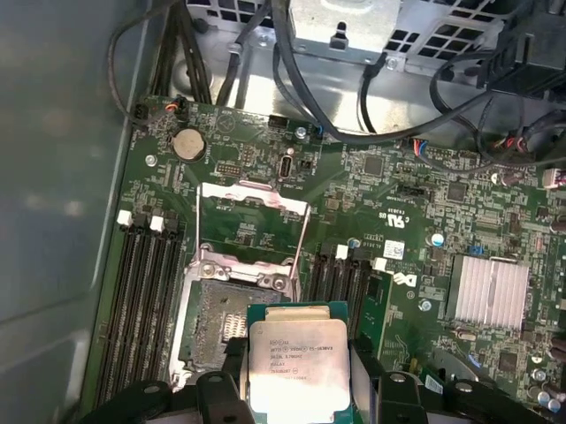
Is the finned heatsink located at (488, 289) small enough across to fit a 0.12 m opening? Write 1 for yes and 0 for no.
1
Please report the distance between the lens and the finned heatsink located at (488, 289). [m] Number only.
0.220
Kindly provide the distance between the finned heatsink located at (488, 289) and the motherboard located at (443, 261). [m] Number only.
0.031
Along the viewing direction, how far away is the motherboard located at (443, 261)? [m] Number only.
0.232
